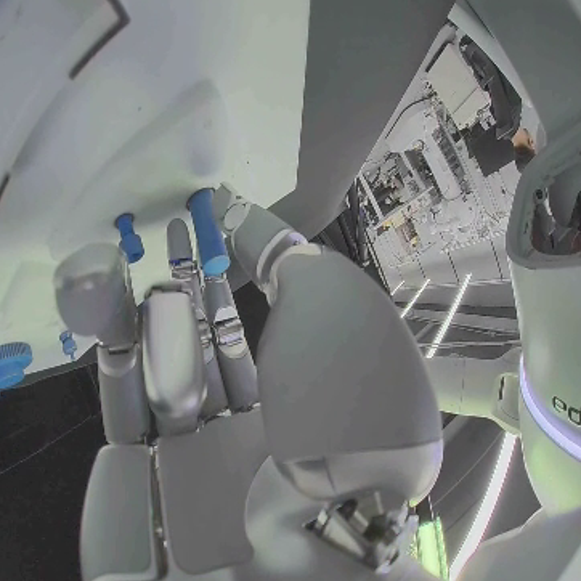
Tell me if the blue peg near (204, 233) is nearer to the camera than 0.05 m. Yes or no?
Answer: No
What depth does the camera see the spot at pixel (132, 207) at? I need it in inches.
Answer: The camera is 3.7 in from the spot at pixel (132, 207).
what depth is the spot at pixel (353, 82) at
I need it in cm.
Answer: Depth: 12.6 cm.
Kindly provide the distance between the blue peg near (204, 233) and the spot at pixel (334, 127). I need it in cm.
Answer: 13.9 cm or so.
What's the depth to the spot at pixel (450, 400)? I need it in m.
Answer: Around 0.329 m.
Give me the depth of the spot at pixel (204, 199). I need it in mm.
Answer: Somewhere near 118 mm.
